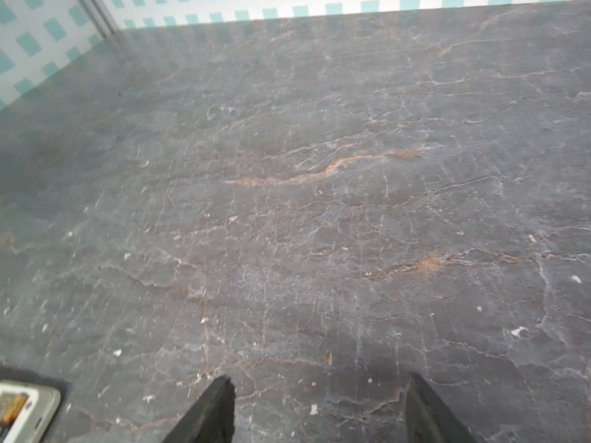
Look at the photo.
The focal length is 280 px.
Operator: Tell me which way, left or right, the TCP should go for the batteries at pixel 5,423.
1. right
2. left
Robot: 2
